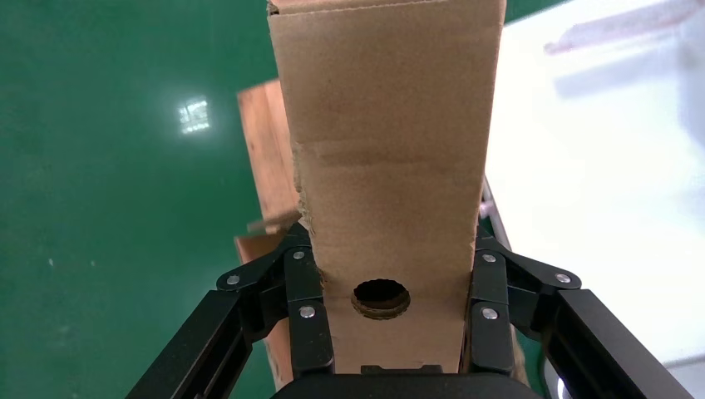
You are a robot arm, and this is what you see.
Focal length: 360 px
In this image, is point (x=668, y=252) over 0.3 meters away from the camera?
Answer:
Yes.
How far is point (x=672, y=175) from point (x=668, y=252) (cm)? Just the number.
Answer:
11.9
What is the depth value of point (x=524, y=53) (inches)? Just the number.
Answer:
23.9
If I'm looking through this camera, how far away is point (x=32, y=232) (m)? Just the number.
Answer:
0.783
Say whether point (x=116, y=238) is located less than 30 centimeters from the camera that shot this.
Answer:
No.
